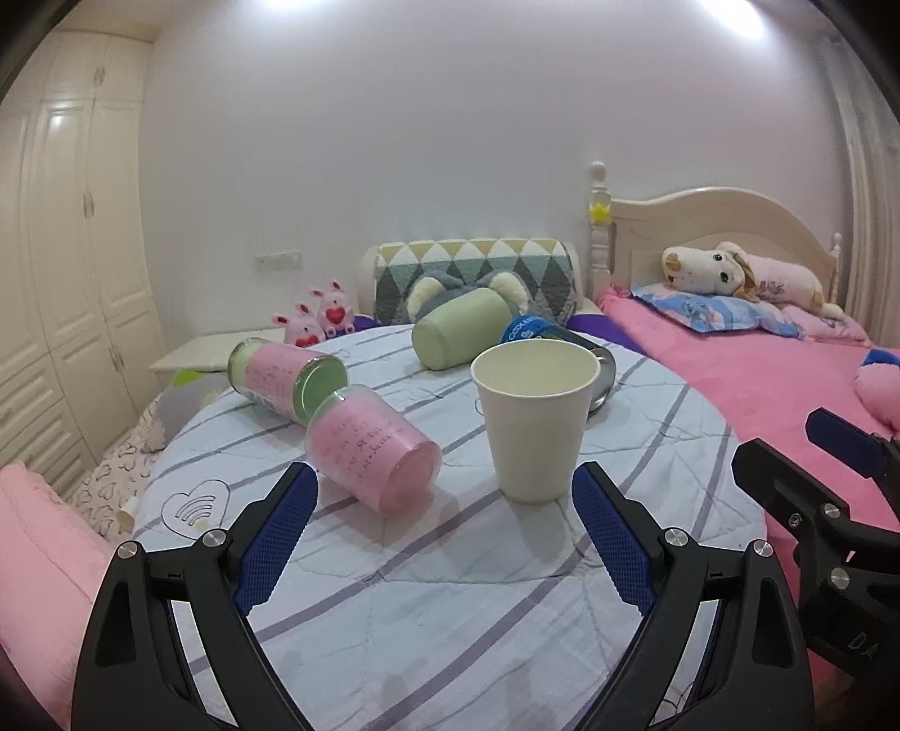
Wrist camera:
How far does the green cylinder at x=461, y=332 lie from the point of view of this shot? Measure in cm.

The depth is 37.5 cm.

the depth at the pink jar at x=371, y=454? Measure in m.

0.185 m.

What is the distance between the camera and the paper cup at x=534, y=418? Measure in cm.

Close to 16.8 cm.

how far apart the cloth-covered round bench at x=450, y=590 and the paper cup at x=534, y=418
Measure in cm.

Best guess: 9.8 cm.

